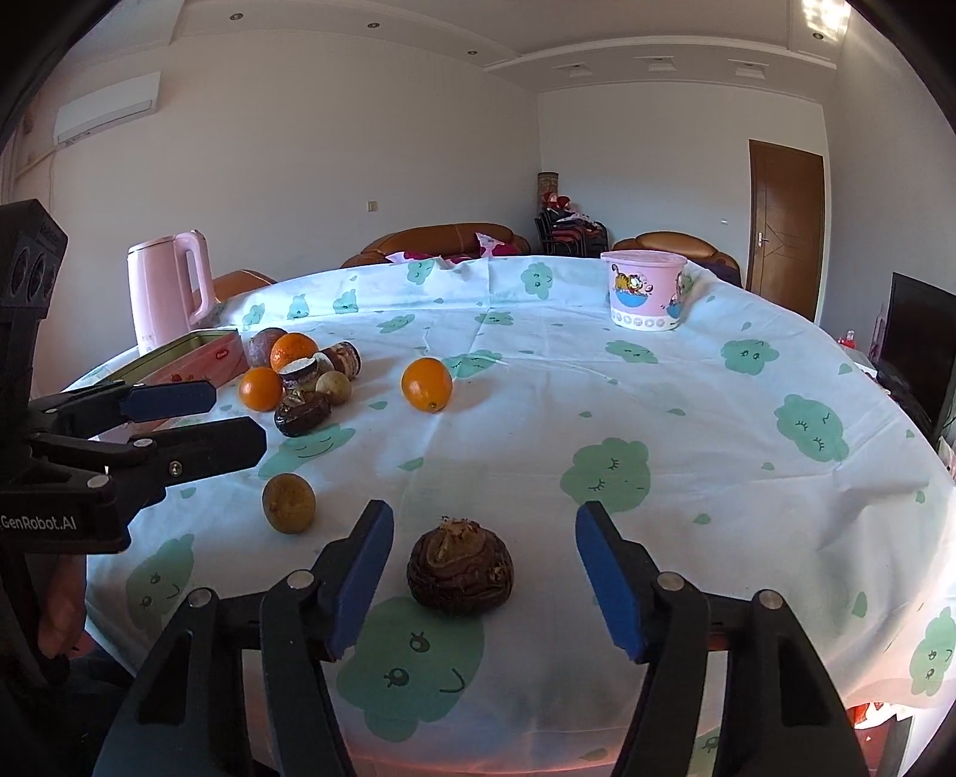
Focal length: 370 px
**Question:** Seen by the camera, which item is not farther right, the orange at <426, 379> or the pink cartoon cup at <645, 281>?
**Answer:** the orange

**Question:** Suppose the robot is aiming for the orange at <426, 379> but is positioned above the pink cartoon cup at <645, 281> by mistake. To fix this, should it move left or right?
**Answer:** left

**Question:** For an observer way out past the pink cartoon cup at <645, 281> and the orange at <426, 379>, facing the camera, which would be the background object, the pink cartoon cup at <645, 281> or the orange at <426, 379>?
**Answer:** the orange

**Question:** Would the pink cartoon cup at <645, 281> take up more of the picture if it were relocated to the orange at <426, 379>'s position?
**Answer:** yes

